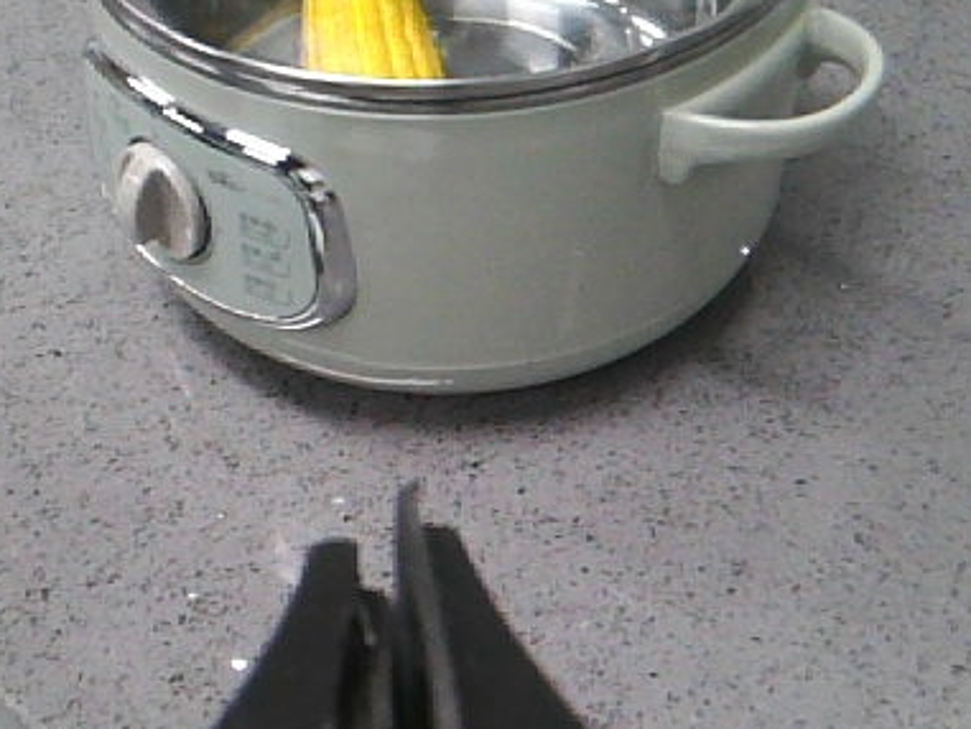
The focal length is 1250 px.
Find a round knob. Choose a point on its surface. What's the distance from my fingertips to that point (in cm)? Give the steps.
Where the fingertips would meet: at (396, 633), depth ≈ 11.7 cm
Round knob: at (159, 202), depth ≈ 38.4 cm
Ahead = object depth - fingertip depth = 38.4 - 11.7 = 26.7 cm
Right of the fingertips ≈ -6.6 cm
Down from the fingertips ≈ -5.8 cm
Straight-line distance = sqrt(ahead^2 + right^2 + down^2) = sqrt(26.7^2 + (-6.6)^2 + (-5.8)^2) = 28.1 cm
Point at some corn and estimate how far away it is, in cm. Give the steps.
Position in the image: (363, 11)
Edges: (304, 3), (419, 3)
Size in the image = 419 - 304 = 115 px
Actual size ≈ 4.2 cm
Depth = focal length * actual size / size in the image = 1250 * 4.2 / 115 = 45.7 cm
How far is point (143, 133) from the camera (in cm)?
38.3
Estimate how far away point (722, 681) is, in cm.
35.8
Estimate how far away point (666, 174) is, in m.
0.360
